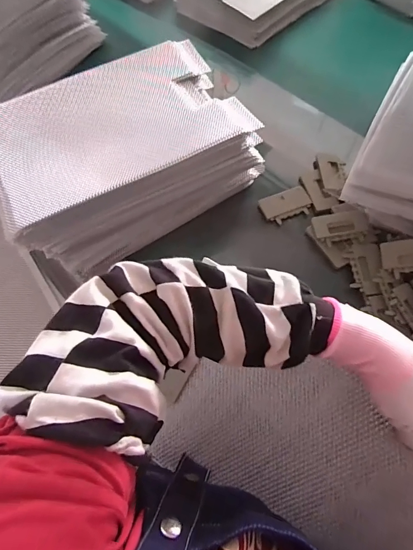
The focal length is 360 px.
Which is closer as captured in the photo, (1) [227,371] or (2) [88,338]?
(2) [88,338]

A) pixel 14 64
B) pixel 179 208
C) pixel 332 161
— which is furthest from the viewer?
pixel 14 64

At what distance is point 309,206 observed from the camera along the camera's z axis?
621mm

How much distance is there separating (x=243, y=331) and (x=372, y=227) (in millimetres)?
418

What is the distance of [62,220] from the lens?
468mm

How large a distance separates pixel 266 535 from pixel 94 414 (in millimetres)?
163

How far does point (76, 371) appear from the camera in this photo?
223 mm

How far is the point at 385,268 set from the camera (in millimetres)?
535

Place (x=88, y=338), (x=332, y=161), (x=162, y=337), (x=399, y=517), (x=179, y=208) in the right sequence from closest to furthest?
(x=88, y=338), (x=162, y=337), (x=399, y=517), (x=179, y=208), (x=332, y=161)

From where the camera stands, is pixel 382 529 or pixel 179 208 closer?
pixel 382 529

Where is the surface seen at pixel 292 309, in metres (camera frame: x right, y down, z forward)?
(0.067, 0.027, 0.277)

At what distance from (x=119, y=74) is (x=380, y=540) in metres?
0.71

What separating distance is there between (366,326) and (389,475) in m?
0.16

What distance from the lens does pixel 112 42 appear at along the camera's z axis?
882mm

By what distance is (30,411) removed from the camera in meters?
0.20

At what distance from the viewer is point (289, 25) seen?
85.0 centimetres

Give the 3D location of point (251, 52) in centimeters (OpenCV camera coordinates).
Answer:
(10.9, -54.0, 86.2)

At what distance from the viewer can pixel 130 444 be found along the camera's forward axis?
215 mm

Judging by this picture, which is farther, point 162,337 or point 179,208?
point 179,208

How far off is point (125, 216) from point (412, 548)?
0.49 meters

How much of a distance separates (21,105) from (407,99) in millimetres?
621

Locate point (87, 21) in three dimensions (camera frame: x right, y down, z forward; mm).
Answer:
(-266, -568, 797)

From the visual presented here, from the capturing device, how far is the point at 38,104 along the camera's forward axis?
579mm
